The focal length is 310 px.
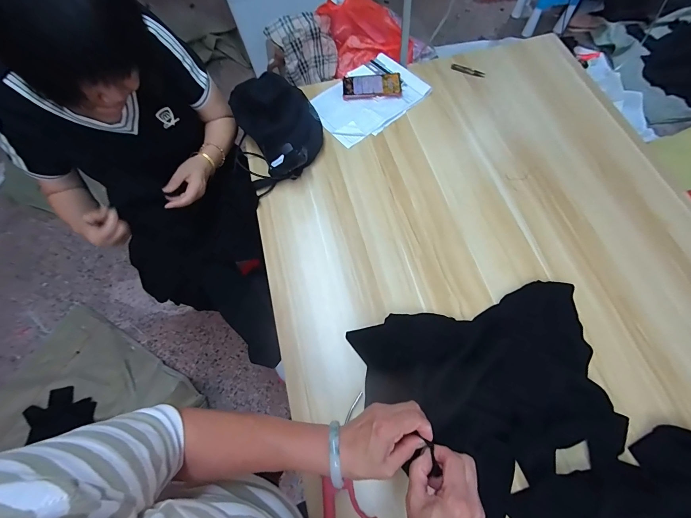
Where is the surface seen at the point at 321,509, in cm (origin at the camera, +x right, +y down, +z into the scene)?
(-4.0, 41.0, 50.7)

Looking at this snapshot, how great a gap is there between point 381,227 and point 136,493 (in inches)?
23.91

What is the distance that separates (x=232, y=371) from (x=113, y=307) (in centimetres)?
68.8

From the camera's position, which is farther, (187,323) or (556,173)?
(187,323)

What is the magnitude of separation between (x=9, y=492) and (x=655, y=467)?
77.4 cm

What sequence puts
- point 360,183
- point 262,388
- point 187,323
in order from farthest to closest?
1. point 187,323
2. point 262,388
3. point 360,183

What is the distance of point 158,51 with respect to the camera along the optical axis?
1.962 ft

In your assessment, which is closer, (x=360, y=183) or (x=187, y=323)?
(x=360, y=183)

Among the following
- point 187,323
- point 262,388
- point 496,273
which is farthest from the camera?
point 187,323

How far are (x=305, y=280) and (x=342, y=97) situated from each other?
548 millimetres

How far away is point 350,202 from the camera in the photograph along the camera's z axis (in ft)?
2.509

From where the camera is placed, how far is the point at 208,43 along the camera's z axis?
6.683ft

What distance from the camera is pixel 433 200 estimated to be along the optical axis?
2.456ft

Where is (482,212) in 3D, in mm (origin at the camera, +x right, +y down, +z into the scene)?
(324, -109, 733)

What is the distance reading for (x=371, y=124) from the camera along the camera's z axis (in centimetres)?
85.0

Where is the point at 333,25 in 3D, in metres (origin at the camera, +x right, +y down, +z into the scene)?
(-0.040, -0.795, 1.052)

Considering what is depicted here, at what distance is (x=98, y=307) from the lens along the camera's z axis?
58.37 inches

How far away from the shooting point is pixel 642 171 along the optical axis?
2.519 ft

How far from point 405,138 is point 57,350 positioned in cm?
167.9

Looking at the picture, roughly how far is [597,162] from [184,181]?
1.010m

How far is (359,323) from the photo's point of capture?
0.649 meters

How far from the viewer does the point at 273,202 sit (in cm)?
76.4
